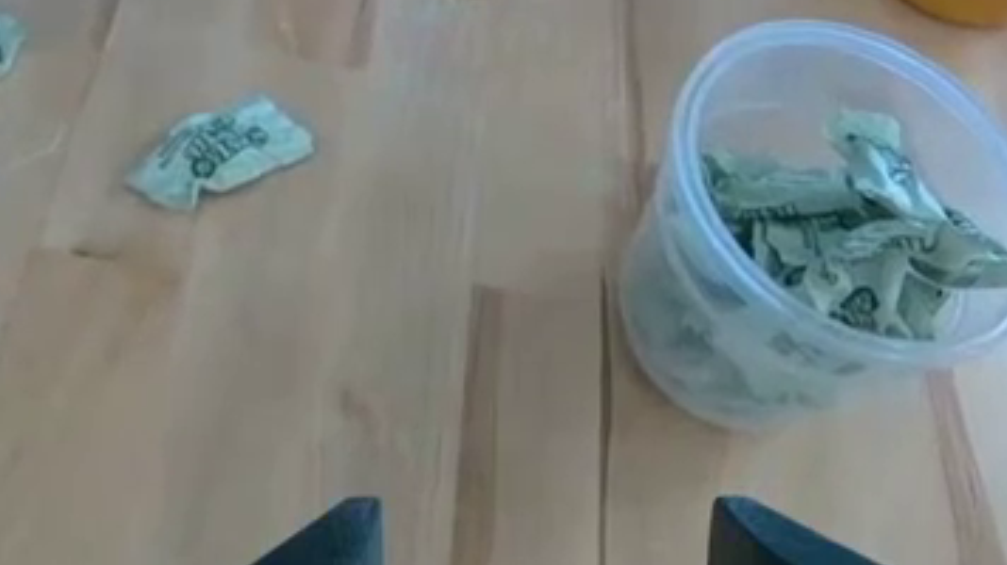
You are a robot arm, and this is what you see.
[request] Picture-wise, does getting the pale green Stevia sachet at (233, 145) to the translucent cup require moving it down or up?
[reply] Down
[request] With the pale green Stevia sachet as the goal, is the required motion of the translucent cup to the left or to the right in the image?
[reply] Left
